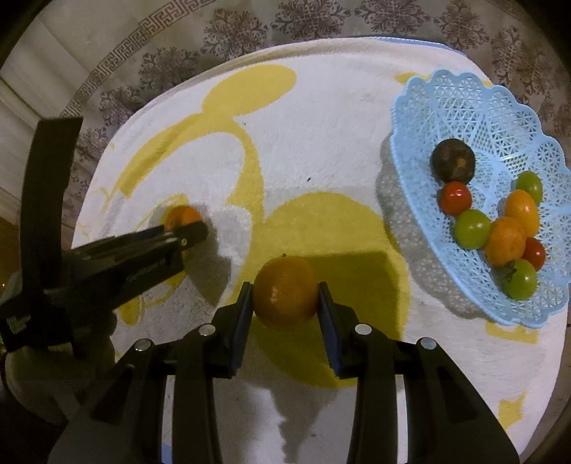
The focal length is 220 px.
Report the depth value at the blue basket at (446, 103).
~133 millimeters
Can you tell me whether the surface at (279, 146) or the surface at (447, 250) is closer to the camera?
the surface at (447, 250)
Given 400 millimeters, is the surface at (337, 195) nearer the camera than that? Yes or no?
yes
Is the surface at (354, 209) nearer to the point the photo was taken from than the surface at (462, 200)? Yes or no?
no
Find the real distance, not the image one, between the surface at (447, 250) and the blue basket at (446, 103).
~142 millimeters
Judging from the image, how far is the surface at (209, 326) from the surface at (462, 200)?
~177 millimeters
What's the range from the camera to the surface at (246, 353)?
~165 millimeters
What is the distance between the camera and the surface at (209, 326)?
~80 millimeters
